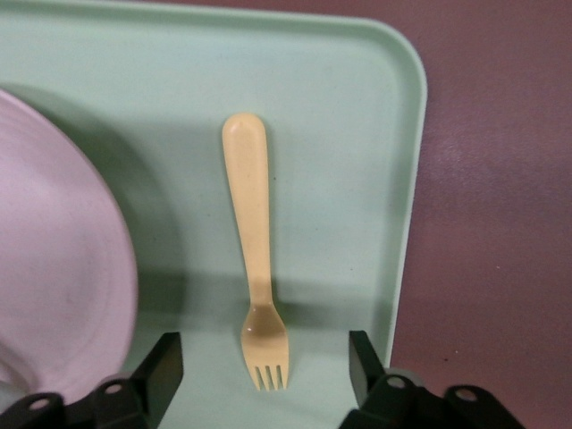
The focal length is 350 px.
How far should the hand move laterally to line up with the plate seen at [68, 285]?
That's 11 centimeters to the left.
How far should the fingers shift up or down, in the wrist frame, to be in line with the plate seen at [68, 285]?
Move 2 centimeters up.
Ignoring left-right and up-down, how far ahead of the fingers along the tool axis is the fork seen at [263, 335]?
About 2 centimeters, forward only.
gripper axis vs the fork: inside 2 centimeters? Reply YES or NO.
YES
